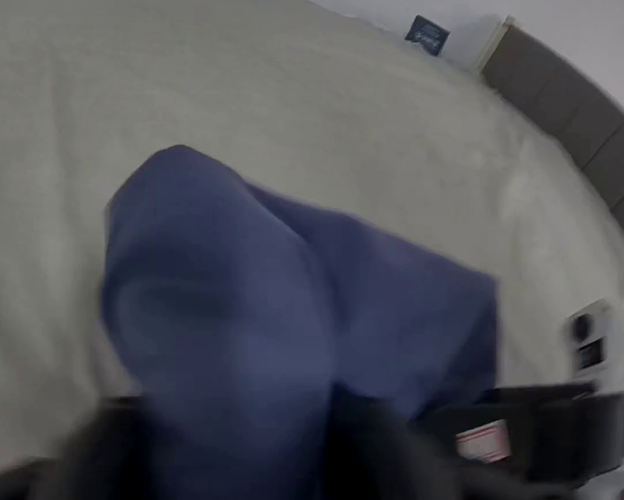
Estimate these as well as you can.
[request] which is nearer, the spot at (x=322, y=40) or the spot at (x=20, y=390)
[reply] the spot at (x=20, y=390)
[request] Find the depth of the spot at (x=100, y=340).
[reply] That's 10.5 cm.
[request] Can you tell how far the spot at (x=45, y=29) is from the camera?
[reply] Around 20.1 cm.
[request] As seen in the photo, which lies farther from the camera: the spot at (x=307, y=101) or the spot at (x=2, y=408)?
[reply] It would be the spot at (x=307, y=101).
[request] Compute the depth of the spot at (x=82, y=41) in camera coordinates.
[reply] Close to 20.7 cm.
